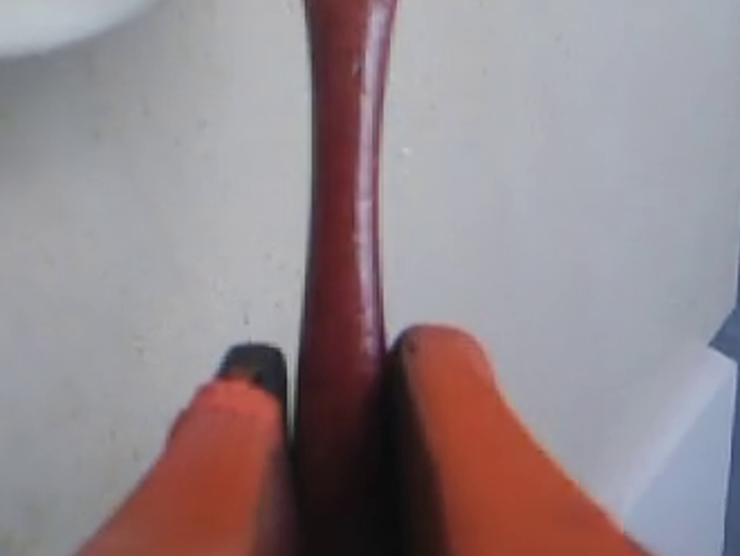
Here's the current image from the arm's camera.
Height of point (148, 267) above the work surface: 0.000m
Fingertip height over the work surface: 0.132m
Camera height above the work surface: 0.189m
